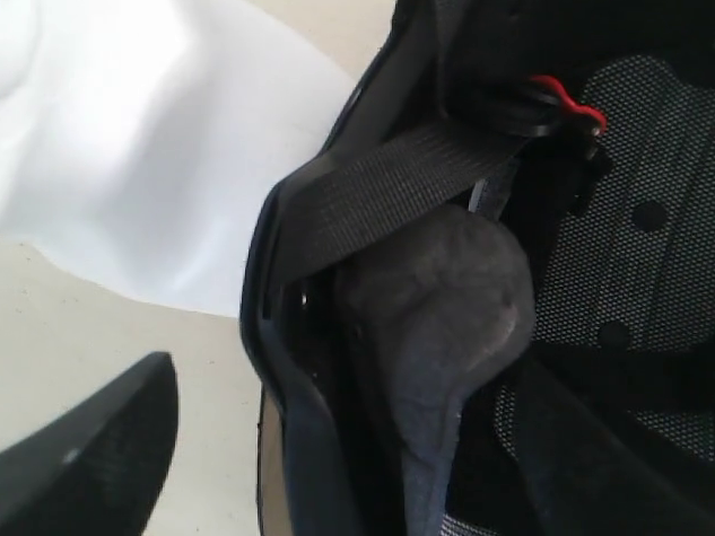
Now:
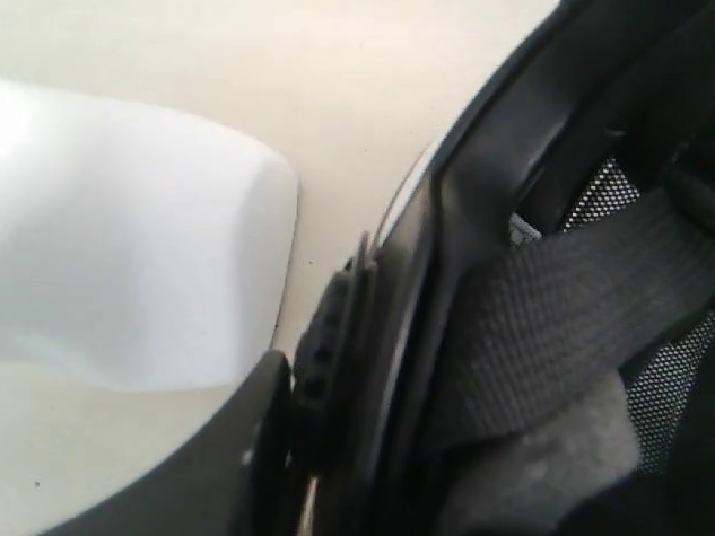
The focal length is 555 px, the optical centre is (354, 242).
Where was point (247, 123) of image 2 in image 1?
[318, 40]
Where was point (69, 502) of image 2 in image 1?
[21, 393]
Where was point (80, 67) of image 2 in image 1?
out of view
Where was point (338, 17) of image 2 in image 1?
out of view
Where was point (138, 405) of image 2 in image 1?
[124, 310]
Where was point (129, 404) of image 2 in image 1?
[114, 306]
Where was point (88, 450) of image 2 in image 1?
[55, 344]
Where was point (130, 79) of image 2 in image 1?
out of view
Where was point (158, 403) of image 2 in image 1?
[149, 313]
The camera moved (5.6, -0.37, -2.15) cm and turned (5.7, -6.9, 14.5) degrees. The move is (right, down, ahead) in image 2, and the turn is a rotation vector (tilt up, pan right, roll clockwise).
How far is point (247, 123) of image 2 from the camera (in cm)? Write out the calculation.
In image 1: (318, 40)
Lens distortion: small
Corrected for the turn = (318, 40) rotated by (-5.7, 6.9, -14.5) degrees = (343, 107)
Disparity in x = 343 - 247 = 96 px
Pixels from centre = 343 - 354 = -11 px
Depth = (focal length * move right - pixels from centre * move ahead) / disparity = (555 * 5.6 - (-11) * (-2.15)) / 96 = (3108 - 23.65) / 96 = 3084.35 / 96 = 32.1 cm
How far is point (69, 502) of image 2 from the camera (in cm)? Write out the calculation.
In image 1: (21, 393)
Lens distortion: small
Corrected for the turn = (21, 393) rotated by (-5.7, 6.9, -14.5) degrees = (148, 513)
Disparity in x = 148 - 69 = 79 px
Pixels from centre = 148 - 354 = -206 px
Depth = (focal length * move right - pixels from centre * move ahead) / disparity = (555 * 5.6 - (-206) * (-2.15)) / 79 = (3108 - 442.9) / 79 = 2665.1 / 79 = 33.7 cm
